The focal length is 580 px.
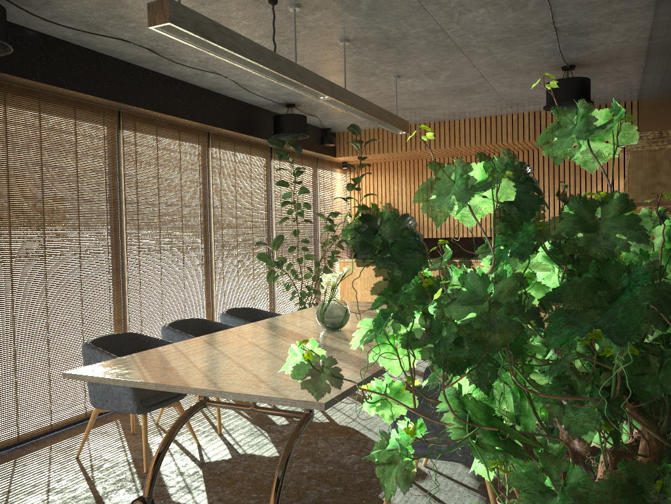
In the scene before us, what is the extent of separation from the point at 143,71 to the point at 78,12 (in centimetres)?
148

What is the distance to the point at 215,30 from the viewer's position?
3.45m

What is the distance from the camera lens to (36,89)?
5.09 m

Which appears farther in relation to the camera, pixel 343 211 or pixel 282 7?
pixel 343 211

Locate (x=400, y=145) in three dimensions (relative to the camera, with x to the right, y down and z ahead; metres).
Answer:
(1.06, -1.75, 9.53)

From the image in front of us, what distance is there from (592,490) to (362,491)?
142 inches

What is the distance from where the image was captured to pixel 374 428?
5.20 meters

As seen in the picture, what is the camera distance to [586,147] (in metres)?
0.91

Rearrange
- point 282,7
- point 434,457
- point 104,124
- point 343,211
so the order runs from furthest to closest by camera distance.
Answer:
point 343,211 → point 104,124 → point 282,7 → point 434,457

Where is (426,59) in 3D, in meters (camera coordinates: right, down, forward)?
(0.92, -1.95, 5.91)

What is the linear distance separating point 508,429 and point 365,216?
0.39 m

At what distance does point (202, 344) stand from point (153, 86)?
10.1 feet

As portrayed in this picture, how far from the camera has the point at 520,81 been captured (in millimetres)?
6876

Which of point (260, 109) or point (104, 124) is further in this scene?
point (260, 109)

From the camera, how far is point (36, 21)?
4.66 m

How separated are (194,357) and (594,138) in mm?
3425

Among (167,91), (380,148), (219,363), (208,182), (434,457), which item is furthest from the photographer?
(380,148)

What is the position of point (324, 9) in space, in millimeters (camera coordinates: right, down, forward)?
(-84, -1890, 4535)

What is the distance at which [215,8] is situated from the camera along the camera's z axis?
447 centimetres

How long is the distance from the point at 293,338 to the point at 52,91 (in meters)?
3.09

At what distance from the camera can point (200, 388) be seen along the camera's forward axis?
10.2 ft

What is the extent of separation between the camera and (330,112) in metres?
8.36
